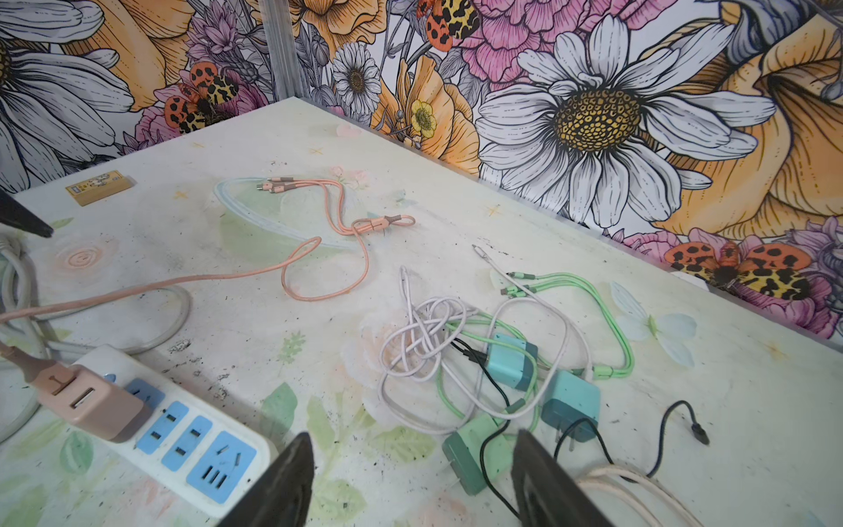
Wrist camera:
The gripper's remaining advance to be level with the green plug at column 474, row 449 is 3.5 inches.
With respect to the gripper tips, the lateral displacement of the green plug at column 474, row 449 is 2.0 inches right.
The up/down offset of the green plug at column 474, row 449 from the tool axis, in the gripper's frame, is 5.1 inches down.
